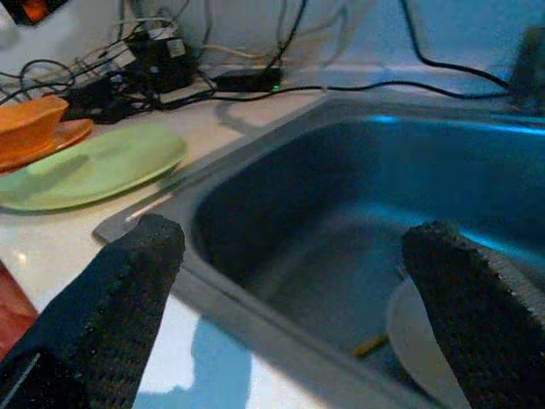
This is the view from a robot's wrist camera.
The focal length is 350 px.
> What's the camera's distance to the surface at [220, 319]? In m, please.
0.209 m.
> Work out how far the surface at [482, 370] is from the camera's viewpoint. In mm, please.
70 mm.
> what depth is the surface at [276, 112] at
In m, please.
0.541 m.
